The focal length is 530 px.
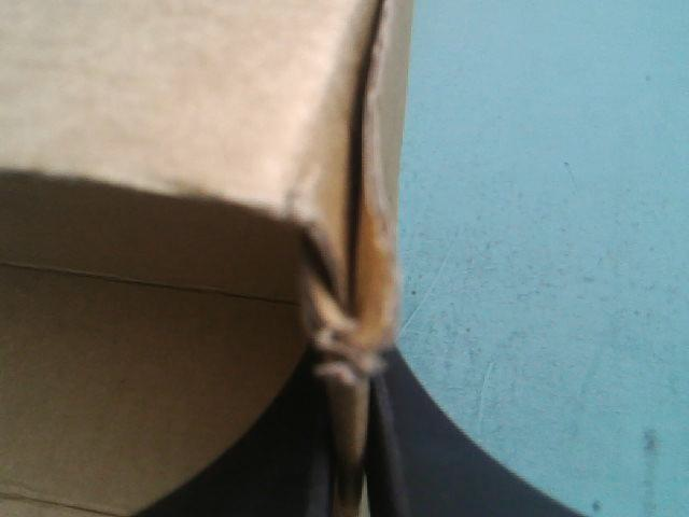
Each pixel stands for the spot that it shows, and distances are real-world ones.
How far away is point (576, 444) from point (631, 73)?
230 millimetres

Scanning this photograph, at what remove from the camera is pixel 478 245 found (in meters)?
0.278

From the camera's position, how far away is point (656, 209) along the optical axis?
0.946 feet

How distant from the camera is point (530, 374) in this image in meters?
0.247

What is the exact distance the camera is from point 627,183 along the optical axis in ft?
0.971

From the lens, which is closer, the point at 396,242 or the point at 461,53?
the point at 396,242

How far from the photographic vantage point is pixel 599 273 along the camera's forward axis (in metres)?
0.270

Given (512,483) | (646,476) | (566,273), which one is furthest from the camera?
(566,273)

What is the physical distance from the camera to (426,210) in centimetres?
28.9

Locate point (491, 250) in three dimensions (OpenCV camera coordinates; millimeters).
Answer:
(77, 9, 277)

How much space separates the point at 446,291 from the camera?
0.874ft

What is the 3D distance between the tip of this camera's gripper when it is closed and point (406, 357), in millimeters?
135

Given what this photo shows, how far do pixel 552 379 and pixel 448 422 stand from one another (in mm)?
184

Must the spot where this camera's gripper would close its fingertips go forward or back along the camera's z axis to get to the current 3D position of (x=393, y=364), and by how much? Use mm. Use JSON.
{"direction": "back", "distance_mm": 20}

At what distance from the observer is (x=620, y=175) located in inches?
11.75

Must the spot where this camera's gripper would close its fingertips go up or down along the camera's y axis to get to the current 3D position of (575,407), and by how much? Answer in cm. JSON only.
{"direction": "down", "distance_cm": 4.6}

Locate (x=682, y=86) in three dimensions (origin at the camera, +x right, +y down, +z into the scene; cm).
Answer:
(20.9, -9.0, 33.1)

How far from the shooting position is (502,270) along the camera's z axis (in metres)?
0.271

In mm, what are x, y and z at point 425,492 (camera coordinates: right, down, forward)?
(10, 31, 64)

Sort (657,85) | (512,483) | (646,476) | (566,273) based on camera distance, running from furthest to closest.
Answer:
(657,85), (566,273), (646,476), (512,483)

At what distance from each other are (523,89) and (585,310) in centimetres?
14.3

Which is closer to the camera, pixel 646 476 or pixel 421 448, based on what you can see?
pixel 421 448

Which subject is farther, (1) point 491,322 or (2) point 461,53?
(2) point 461,53

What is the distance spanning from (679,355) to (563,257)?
0.221ft

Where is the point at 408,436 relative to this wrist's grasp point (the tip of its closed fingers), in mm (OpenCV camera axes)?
(8, -2, -44)

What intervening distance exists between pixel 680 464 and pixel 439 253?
0.138 meters

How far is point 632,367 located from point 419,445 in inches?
8.40
